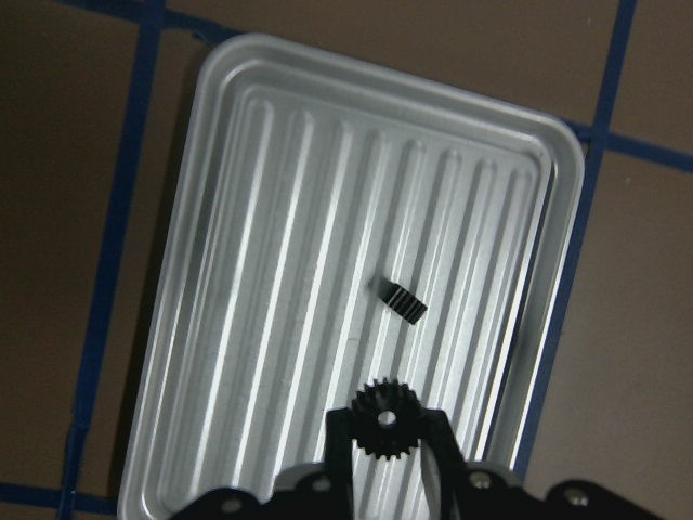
The small black toothed bearing gear at (387, 428) or the ribbed silver tray at (250, 217), farther from camera?
The ribbed silver tray

what is distance of the spot at pixel (384, 186) to the camera
26.7 centimetres

Of the spot at pixel (505, 480) and the spot at pixel (449, 80), which has the smaller depth?
The spot at pixel (505, 480)

The spot at pixel (90, 313) is how far from the camera?
25.0 centimetres

Distance between the spot at pixel (505, 480) and the ribbed silver tray at (250, 217) please
18.1 centimetres

The spot at pixel (627, 319) nearer to the lens than the spot at pixel (128, 436)? (Y/N)
N

what depth is the spot at pixel (632, 198) at
29.1 centimetres

